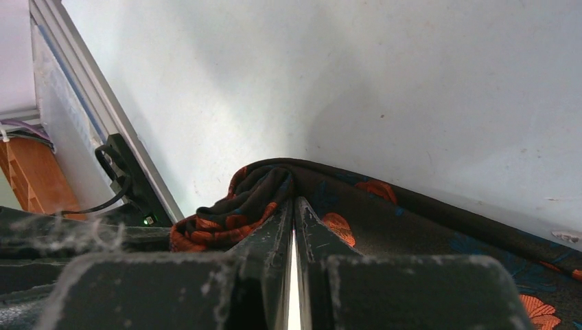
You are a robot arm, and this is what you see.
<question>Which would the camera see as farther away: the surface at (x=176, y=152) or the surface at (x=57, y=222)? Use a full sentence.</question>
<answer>Of the pair the surface at (x=176, y=152) and the surface at (x=57, y=222), the one farther out is the surface at (x=176, y=152).</answer>
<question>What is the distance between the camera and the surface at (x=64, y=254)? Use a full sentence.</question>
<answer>Relative to the camera, the surface at (x=64, y=254) sits at a depth of 9.3 cm.</answer>
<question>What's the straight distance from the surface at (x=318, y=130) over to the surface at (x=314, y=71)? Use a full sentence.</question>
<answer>Measured point to point, the surface at (x=318, y=130) and the surface at (x=314, y=71) are 2.8 cm apart.</answer>
